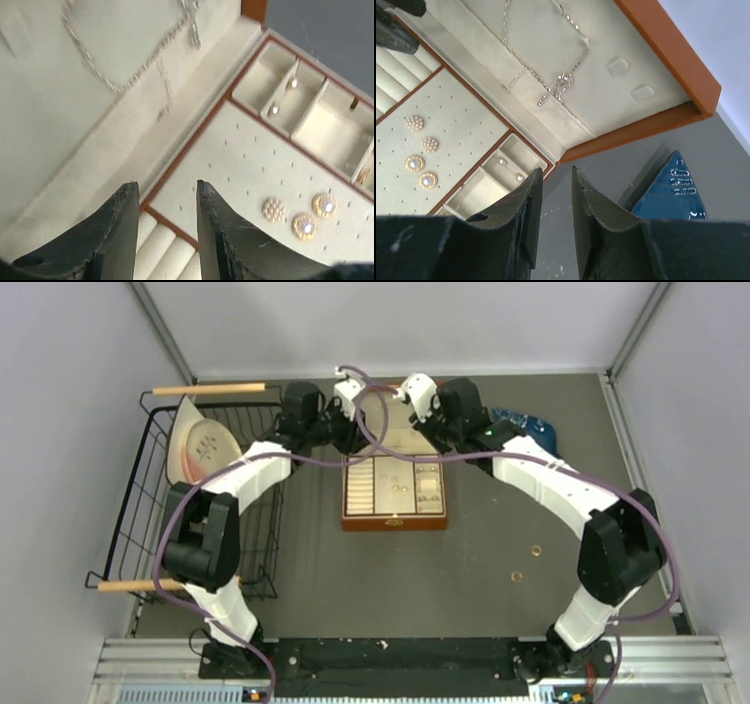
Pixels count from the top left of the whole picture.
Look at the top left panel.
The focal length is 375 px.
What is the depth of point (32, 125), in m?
0.153
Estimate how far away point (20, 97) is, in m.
0.139
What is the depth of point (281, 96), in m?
0.266
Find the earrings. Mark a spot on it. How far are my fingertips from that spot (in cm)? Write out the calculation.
Where the fingertips would meet: at (166, 192), depth ≈ 14.9 cm
Earrings: at (302, 218), depth ≈ 23.4 cm
Ahead = object depth − fingertip depth = 23.4 − 14.9 = 8.5 cm
Right of the fingertips ≈ 8.7 cm
Down from the fingertips ≈ 2.8 cm
Straight-line distance = √(ahead² + right² + down²) = √(8.5² + 8.7² + 2.8²) = 12.5 cm
